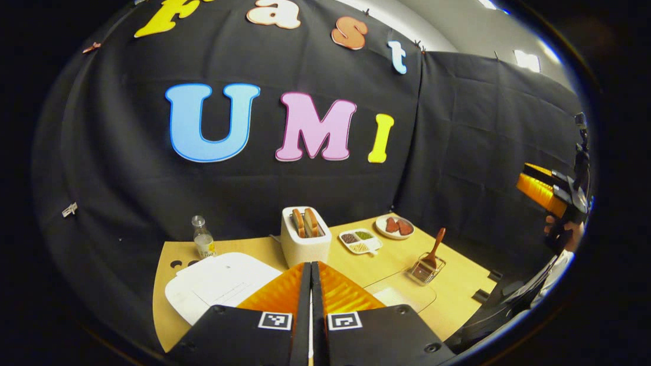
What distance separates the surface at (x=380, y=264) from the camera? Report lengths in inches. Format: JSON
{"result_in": 24.3}

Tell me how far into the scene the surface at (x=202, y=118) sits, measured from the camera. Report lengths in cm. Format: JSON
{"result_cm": 48.4}

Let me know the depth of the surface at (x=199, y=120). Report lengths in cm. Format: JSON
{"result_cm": 48.1}

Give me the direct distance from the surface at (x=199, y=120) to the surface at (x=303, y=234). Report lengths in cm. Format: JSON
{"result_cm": 52.5}

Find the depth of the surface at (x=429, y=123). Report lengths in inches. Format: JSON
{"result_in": 41.7}

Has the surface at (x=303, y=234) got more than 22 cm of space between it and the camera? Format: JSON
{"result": true}

